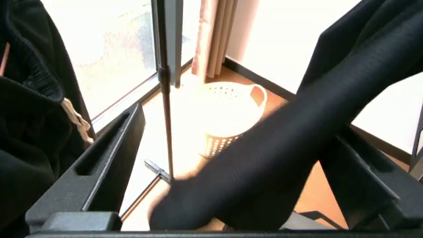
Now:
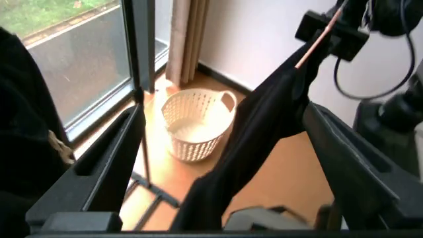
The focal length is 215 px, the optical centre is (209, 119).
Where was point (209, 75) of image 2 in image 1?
[235, 70]
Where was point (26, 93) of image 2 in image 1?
[45, 58]
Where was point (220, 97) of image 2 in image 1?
[249, 91]
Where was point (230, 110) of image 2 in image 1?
[259, 105]
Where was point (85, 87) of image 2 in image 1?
[113, 79]
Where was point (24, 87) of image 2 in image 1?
[43, 51]
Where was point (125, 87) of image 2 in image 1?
[151, 81]
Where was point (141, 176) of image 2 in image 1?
[164, 171]
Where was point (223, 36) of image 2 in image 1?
[252, 28]
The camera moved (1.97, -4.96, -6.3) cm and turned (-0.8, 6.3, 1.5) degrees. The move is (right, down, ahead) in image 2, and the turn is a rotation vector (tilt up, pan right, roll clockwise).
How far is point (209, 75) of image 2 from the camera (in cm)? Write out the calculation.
In image 1: (235, 70)
Lens distortion: small
Without the rotation = (235, 70) rotated by (0.8, -6.3, -1.5) degrees = (210, 67)
Shift in y = 67 − 75 = -8 px, too small to triangulate
Depth ≈ 174.5 cm
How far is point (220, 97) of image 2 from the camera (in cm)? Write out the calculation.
In image 1: (249, 91)
Lens distortion: small
Without the rotation = (249, 91) rotated by (0.8, -6.3, -1.5) degrees = (224, 88)
Shift in y = 88 − 97 = -9 px, too small to triangulate
Depth ≈ 129.7 cm
